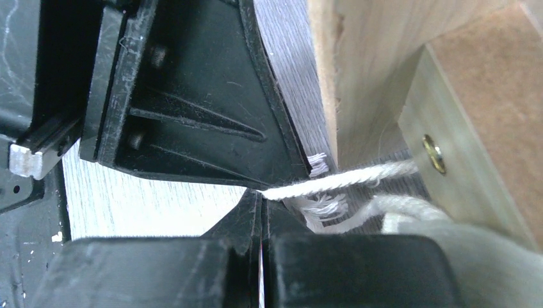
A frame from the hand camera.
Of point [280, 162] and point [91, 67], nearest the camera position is point [91, 67].
